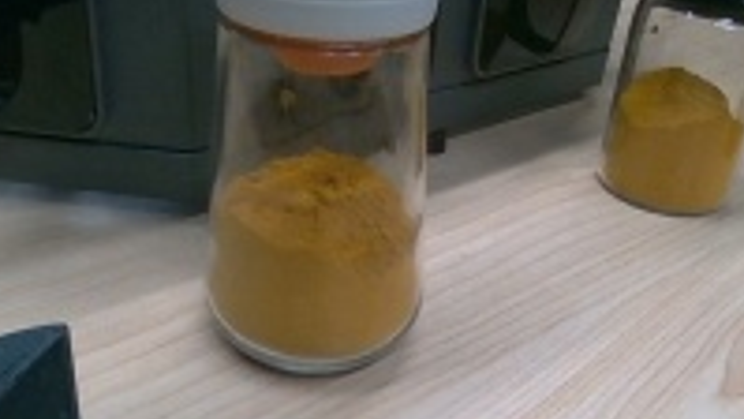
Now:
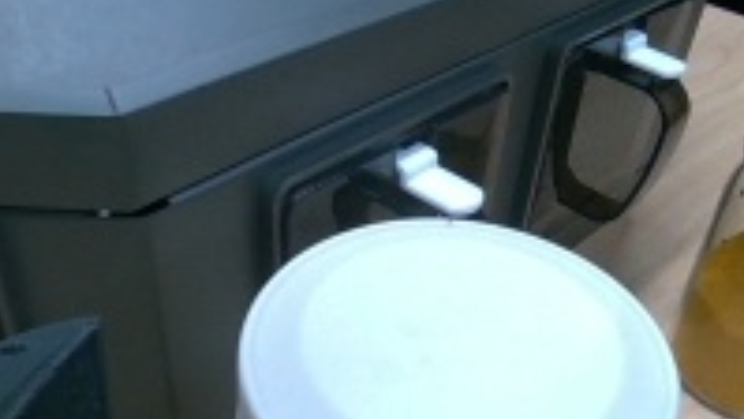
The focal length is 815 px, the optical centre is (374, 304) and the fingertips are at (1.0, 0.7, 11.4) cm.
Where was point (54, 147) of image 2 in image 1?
out of view
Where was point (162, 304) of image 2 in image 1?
out of view
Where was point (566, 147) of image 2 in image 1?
[521, 8]
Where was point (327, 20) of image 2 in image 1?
out of view
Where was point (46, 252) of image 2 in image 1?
out of view
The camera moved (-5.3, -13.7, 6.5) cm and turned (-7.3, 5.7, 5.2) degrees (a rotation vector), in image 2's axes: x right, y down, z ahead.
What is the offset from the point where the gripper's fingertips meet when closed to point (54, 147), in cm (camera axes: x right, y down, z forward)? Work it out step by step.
In image 1: out of view, so can't triangulate
Depth: about 14.4 cm
Right of the camera = (x - centre x) * depth / focal length = (54 - 374) * 14.4 / 815 = -5.7 cm
Down from the camera = (y - centre y) * depth / focal length = (147 - 304) * 14.4 / 815 = -2.8 cm
From the fingertips = (right, down, depth) - fingertips = (-5.7, -2.8, 14.4) - (1.0, 0.7, 11.4) = (-6.7, -3.5, 3.0) cm
Would the fingertips close on that exact spot? no
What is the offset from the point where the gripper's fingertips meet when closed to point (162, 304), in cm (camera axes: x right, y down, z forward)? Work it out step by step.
In image 1: out of view, so can't triangulate
Depth: about 17.1 cm
Right of the camera = (x - centre x) * depth / focal length = (162 - 374) * 17.1 / 815 = -4.4 cm
Down from the camera = (y - centre y) * depth / focal length = (304 - 304) * 17.1 / 815 = 0.0 cm
From the fingertips = (right, down, depth) - fingertips = (-4.4, 0.0, 17.1) - (1.0, 0.7, 11.4) = (-5.4, -0.7, 5.7) cm
Would the fingertips close on that exact spot? no
